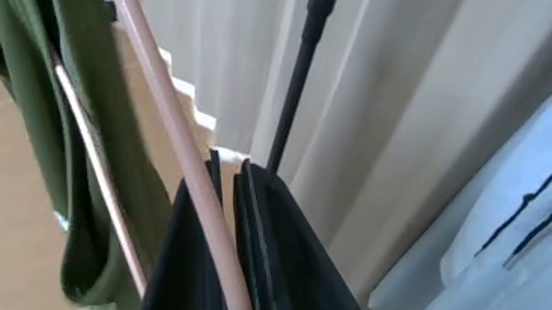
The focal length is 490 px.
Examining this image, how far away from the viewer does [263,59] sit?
3.669 feet

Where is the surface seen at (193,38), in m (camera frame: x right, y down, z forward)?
(-0.218, -0.302, 1.267)

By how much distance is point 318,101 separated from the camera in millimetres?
1035

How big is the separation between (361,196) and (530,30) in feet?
1.550

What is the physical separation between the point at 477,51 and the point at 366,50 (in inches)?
11.53

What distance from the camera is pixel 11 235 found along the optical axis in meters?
1.198

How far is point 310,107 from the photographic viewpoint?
106.6 centimetres

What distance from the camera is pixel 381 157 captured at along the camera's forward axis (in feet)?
2.815

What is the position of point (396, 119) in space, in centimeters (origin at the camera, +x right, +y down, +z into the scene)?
(18.1, -5.3, 79.5)

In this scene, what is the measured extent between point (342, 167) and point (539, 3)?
22.96 inches

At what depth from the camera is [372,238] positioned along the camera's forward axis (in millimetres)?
976

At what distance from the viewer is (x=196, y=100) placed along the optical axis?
1.437 m

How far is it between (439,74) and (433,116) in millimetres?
62

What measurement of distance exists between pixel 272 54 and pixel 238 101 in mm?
177

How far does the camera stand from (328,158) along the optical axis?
1093 mm

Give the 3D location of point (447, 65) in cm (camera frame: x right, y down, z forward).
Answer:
(21.6, -11.3, 67.7)

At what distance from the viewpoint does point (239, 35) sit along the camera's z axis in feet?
3.497
